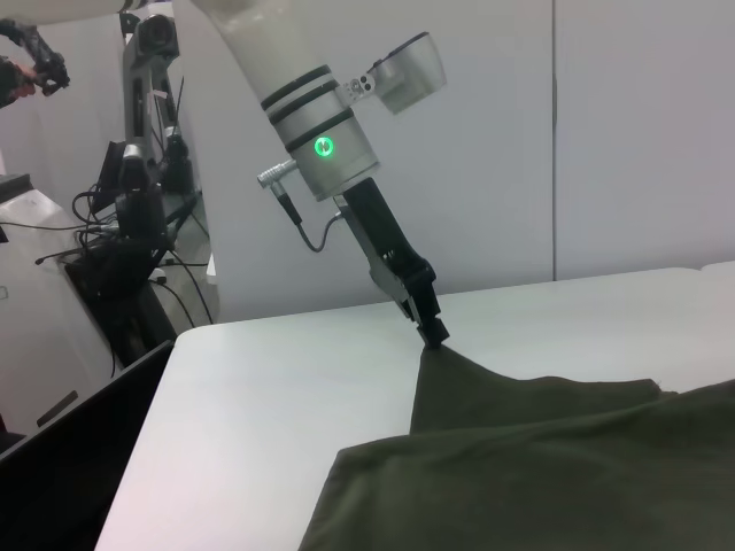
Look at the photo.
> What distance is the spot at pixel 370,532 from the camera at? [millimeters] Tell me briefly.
The spot at pixel 370,532 sits 392 millimetres from the camera.
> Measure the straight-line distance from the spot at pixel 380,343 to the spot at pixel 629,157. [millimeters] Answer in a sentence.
The estimated distance from the spot at pixel 629,157 to the spot at pixel 380,343 is 378 millimetres.
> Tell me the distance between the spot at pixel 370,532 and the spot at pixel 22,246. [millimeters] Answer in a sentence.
The distance separating the spot at pixel 370,532 and the spot at pixel 22,246 is roughly 1386 millimetres.
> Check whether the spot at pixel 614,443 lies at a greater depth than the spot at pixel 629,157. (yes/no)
No.
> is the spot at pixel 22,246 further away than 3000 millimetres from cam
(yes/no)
No.
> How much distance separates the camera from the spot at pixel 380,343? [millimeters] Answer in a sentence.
From the viewpoint of this photo, the spot at pixel 380,343 is 677 millimetres away.
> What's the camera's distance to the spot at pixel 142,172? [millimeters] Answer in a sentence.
The estimated depth of the spot at pixel 142,172 from the camera is 1341 millimetres.
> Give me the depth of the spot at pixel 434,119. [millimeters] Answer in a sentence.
The z-distance from the camera to the spot at pixel 434,119 is 773 millimetres.
